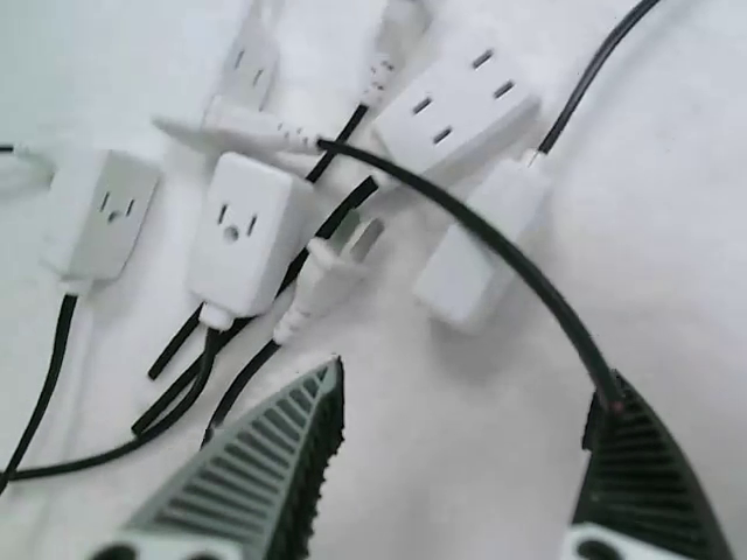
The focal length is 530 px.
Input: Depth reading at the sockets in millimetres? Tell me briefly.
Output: 160 mm or so.
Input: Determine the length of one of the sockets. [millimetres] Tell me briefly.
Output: Approximately 47 mm.
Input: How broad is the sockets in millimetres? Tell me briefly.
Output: It measures about 31 mm.
